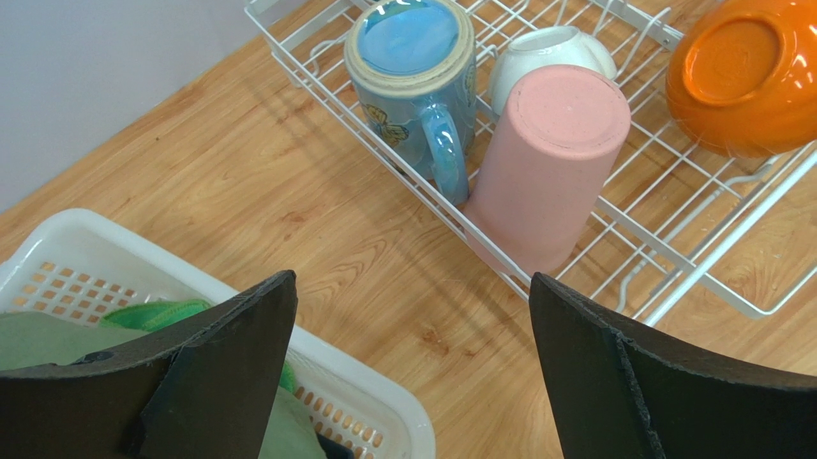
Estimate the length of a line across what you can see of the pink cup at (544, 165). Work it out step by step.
Physical size ≈ 6.5 cm
Endpoints: (491, 140), (600, 191)
Apparent size = √((600 − 491)² + (191 − 140)²) = 120 px
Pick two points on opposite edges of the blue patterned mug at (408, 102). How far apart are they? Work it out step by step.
Physical size ≈ 8.0 cm
Endpoints: (360, 102), (475, 102)
Apparent size = 475 − 360 = 115 px
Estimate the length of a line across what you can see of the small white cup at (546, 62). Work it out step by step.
Physical size ≈ 8.5 cm
Endpoints: (489, 81), (603, 45)
Apparent size = √((603 − 489)² + (81 − 45)²) = 120 px
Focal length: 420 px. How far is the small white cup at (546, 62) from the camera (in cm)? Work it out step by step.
Depth = focal length × physical size / apparent size = 420 × 8.5 / 120 = 29.8 cm
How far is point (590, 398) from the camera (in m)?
0.10
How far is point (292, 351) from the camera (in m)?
0.27
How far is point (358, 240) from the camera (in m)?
0.39
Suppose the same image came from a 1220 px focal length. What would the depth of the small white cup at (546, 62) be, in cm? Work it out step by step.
Depth = focal length × physical size / apparent size = 1220 × 8.5 / 120 = 86.4 cm
